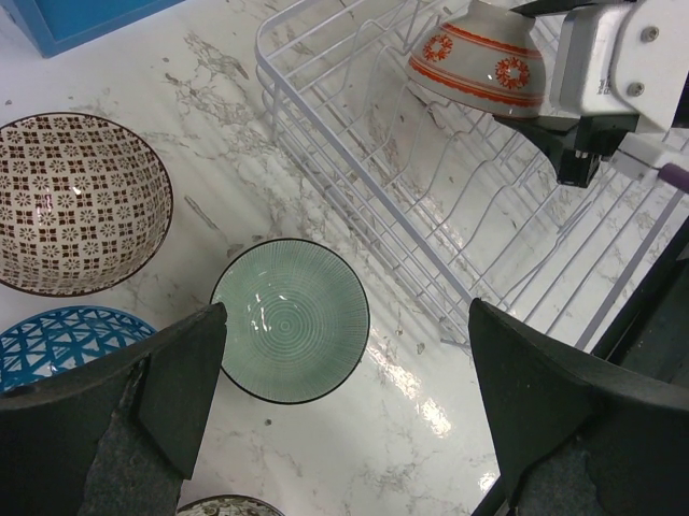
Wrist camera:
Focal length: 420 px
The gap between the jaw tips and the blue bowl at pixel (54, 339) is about 22 cm.
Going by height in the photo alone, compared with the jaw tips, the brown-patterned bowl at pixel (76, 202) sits higher.
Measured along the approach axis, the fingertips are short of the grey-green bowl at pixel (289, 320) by 9 cm.
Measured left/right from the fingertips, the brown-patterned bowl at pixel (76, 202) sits 19 cm left.
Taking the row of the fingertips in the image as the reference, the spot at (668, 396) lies below it.
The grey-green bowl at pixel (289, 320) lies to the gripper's left.
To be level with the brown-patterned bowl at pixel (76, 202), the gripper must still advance 14 cm.
